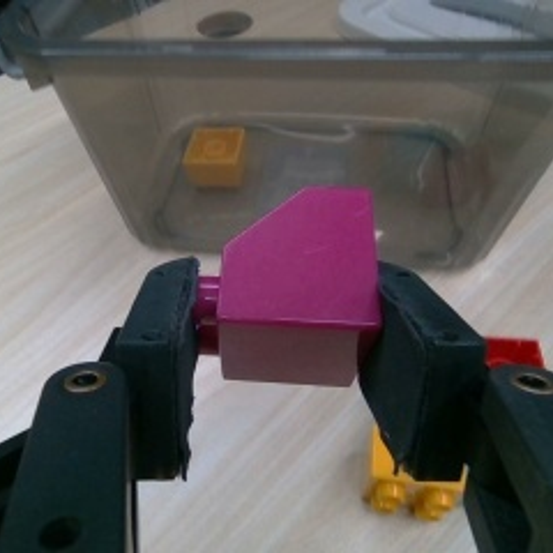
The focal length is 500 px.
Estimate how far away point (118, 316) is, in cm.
25.9
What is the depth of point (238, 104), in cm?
18.6
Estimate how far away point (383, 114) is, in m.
0.180
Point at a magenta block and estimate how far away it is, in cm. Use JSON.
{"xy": [298, 282], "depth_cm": 9.1}
